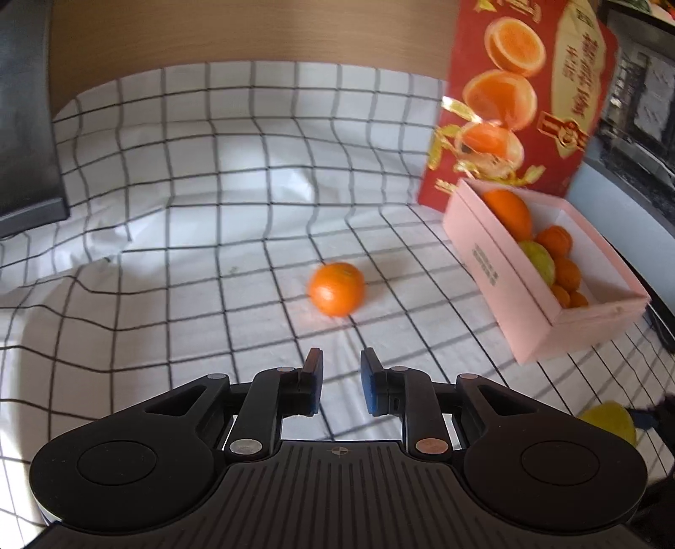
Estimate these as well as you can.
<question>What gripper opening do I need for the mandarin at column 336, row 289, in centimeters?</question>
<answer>4</answer>
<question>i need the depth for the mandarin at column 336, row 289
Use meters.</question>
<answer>0.23</answer>
